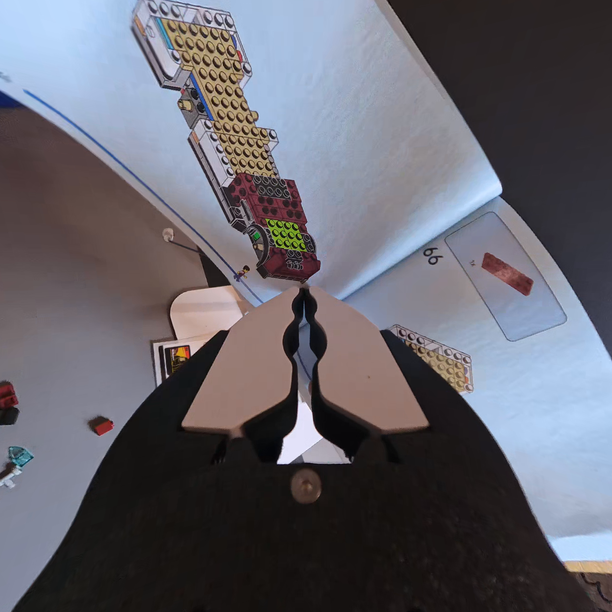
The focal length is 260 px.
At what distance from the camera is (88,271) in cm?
25.5

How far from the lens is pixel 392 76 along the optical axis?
10.2cm

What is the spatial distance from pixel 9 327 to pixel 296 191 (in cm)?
26.2

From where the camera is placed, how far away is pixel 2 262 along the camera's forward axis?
0.221m

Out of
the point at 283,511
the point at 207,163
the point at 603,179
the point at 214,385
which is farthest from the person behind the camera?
the point at 207,163

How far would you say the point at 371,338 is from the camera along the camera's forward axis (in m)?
0.092

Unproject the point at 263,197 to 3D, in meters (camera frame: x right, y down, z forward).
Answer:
(-0.021, -0.055, 0.129)

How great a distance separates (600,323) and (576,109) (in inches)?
3.23

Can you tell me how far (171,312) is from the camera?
0.283m

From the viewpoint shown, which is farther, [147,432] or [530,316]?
[530,316]

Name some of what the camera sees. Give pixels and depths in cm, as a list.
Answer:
- page [364,165]: 11.5 cm

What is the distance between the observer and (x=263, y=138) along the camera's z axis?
0.119 m

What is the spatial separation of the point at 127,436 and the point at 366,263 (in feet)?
0.371

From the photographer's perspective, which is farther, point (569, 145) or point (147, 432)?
point (569, 145)

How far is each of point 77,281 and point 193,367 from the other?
25.1 centimetres

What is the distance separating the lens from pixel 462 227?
11.4 centimetres

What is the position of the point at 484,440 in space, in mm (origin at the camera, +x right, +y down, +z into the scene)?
(42, 32, 61)

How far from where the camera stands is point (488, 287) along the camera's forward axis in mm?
113
